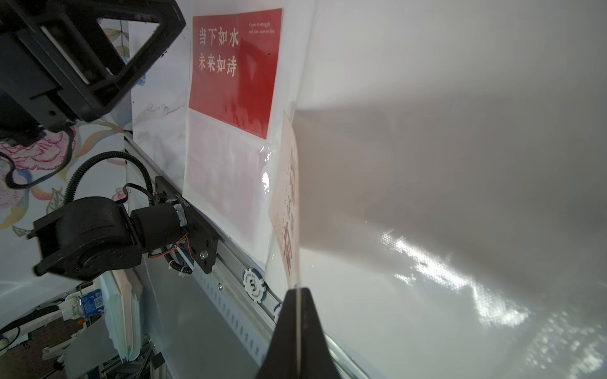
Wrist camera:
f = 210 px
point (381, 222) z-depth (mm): 142
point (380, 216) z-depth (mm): 142
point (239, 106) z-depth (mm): 205
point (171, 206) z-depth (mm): 329
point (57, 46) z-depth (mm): 107
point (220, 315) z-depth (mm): 319
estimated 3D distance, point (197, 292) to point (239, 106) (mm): 310
